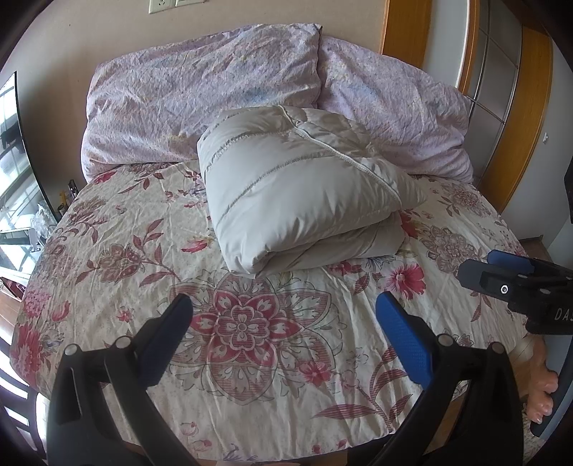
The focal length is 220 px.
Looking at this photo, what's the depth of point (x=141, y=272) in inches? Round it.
It's 10 inches away.
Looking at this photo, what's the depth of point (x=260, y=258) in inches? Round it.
It's 8 inches away.
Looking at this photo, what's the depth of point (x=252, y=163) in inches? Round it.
It's 10 inches away.
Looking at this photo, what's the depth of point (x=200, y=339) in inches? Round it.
It's 8 inches away.
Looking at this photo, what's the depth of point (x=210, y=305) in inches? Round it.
It's 9 inches away.
